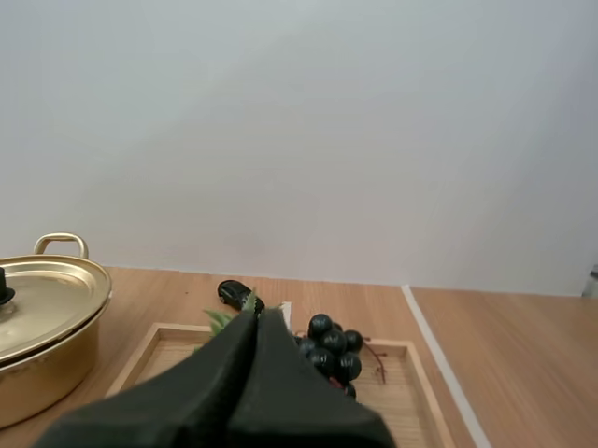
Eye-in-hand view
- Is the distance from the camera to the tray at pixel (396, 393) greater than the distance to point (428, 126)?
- Nope.
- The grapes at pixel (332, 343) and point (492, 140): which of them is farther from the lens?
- Point (492, 140).
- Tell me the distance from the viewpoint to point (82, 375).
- About 31.4 centimeters.
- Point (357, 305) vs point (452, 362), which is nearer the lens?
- Point (452, 362).
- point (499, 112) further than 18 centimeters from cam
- Yep.
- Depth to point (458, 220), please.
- About 47.6 centimeters.
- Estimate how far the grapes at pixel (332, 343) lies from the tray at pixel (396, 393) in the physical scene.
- About 8.7 centimeters.
